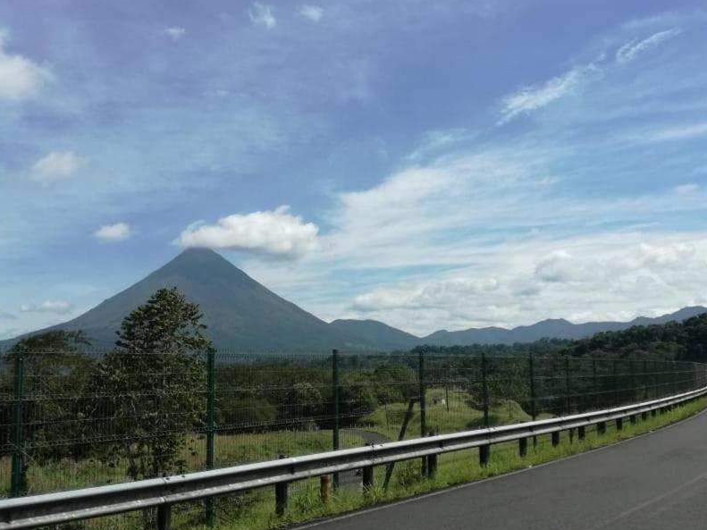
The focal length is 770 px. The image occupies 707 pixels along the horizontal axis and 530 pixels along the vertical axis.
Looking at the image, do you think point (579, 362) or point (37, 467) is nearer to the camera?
point (37, 467)

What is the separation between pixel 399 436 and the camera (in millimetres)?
14075

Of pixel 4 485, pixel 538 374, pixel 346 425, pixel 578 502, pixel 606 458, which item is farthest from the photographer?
pixel 538 374

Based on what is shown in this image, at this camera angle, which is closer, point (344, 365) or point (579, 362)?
point (344, 365)

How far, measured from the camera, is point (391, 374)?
1382 cm

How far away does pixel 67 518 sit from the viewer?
754 cm

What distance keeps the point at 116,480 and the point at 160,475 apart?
2.07 ft

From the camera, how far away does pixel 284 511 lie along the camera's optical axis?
9.78m

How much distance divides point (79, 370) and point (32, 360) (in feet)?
2.27

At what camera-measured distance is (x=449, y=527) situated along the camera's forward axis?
28.6ft

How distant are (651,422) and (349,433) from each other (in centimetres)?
1501

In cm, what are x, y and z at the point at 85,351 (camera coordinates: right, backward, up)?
(-317, -919, -103)

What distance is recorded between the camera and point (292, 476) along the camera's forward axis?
10.0 metres

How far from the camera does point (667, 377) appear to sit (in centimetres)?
3186

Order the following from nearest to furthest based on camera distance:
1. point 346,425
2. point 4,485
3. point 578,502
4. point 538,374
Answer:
point 4,485 < point 578,502 < point 346,425 < point 538,374

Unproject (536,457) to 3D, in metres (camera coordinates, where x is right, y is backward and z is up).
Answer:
(3.67, -15.28, -3.86)

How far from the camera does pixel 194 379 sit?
10.6 meters

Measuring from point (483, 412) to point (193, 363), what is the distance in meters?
7.35

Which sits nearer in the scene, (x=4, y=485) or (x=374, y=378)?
(x=4, y=485)

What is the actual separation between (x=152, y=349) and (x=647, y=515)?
23.6ft

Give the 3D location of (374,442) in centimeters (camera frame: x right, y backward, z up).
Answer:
(36, -1282, -298)

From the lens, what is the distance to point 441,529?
8.63 meters

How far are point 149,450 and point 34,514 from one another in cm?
266
